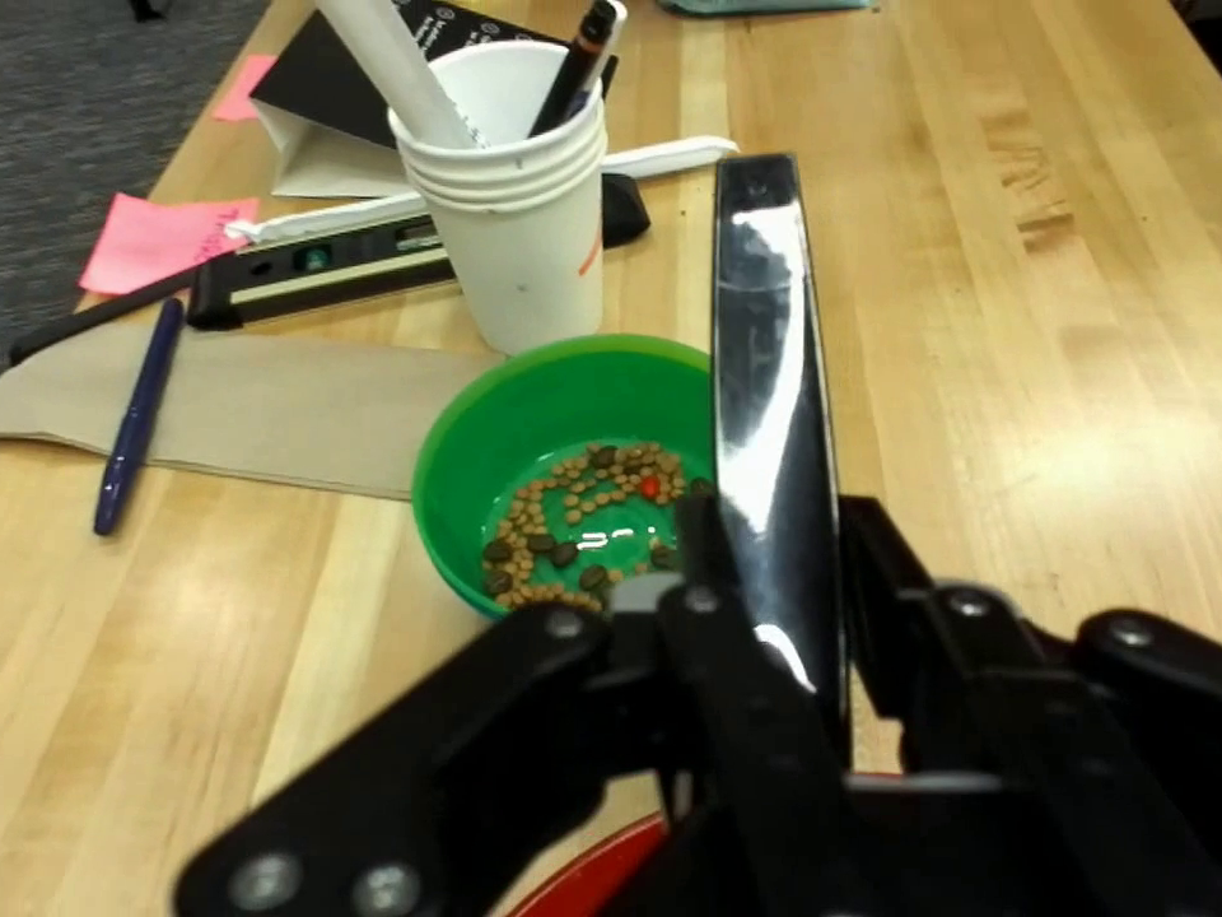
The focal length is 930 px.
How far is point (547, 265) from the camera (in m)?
0.366
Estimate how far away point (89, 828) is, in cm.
29.9
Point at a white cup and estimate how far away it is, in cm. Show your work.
Location: (509, 192)
Endpoints: (433, 220), (599, 168)
Size in the image = √((599 − 433)² + (220 − 168)²) = 174 px
Physical size ≈ 6.6 cm
Distance from the camera = focal length × physical size ÷ size in the image = 930 × 6.6 ÷ 174 = 35.3 cm
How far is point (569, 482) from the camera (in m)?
0.350
